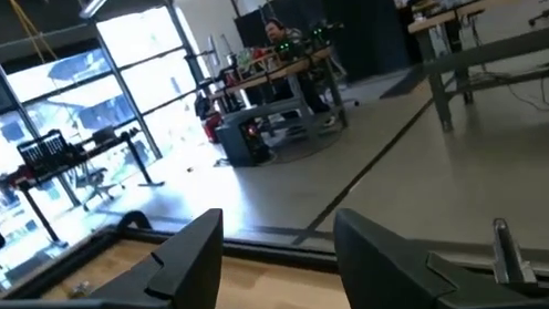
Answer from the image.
Q1. Roughly how far is the spot at <121, 83> from the spot at <452, 158> in the actual scene?
A1. 13.2 feet.

Q2. camera distance: the spot at <452, 158> less than the spot at <394, 129>?
A2. Yes.

Q3. Less than 10 feet from the camera: is that where the spot at <100, 183> is?
A3. No.

Q4. What's the distance from my viewpoint to the spot at <462, 225>?
A4. 5.8 feet.

Q5. hey which is further back, the spot at <356, 189> or the spot at <459, 235>
A5. The spot at <356, 189>.

Q6. please estimate depth for the spot at <121, 83>
A6. 15.3 feet.

